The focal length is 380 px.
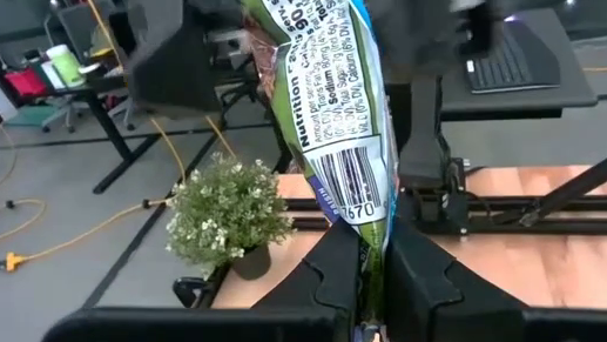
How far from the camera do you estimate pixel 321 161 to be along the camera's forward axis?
0.098m

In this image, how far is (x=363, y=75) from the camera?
0.320 ft

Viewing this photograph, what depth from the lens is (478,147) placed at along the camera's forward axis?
2231 mm

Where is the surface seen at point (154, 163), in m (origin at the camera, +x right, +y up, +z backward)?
(-1.200, 0.058, -3.117)

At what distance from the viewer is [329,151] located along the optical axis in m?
0.098

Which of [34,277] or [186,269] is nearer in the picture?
[186,269]

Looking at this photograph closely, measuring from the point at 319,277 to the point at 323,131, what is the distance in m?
0.042

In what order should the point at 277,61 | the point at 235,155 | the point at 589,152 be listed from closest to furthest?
the point at 277,61 < the point at 589,152 < the point at 235,155

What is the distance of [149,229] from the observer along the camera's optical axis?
2.409 m

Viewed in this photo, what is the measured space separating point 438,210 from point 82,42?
398.7cm

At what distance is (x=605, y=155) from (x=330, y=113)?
7.964 ft

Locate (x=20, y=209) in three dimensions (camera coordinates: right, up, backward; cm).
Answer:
(-219.4, -30.0, -302.4)

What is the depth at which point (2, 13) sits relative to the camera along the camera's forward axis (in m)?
4.242

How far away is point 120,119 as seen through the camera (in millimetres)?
3948

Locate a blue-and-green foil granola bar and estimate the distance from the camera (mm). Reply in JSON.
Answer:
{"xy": [322, 80], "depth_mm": 99}

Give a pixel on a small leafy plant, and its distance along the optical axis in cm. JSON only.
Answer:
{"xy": [228, 215], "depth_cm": 55.8}

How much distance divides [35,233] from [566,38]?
320.0cm

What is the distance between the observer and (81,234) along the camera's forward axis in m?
2.555

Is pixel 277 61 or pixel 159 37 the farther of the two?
pixel 159 37
